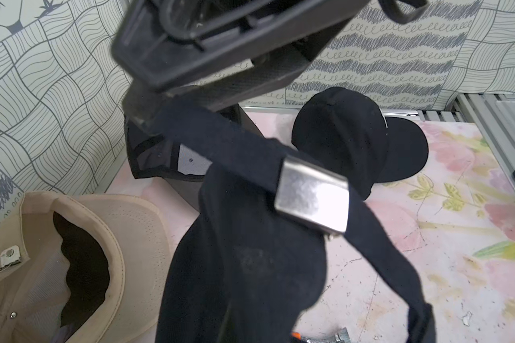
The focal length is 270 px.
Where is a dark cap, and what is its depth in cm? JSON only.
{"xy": [373, 148], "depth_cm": 42.1}
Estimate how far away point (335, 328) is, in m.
0.33
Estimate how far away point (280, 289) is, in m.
0.07
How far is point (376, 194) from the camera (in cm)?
45.4
